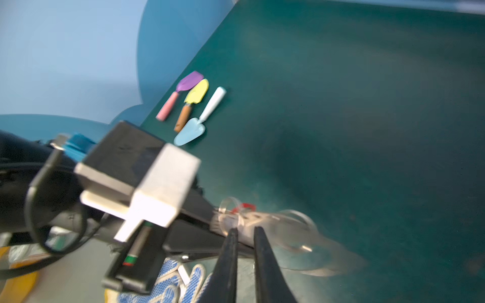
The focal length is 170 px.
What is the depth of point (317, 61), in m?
0.423
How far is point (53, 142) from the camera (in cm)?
11.7
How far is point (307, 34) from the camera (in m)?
0.469
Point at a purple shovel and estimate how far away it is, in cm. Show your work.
Location: (194, 77)
Opposite edges: (156, 118), (198, 72)
Size in pixels = √((198 - 156)² + (118 - 72)²) = 62 px
True size ≈ 20.6 cm
Distance from the camera = focal length · true size / size in pixels = 170 · 20.6 / 62 = 56.5 cm
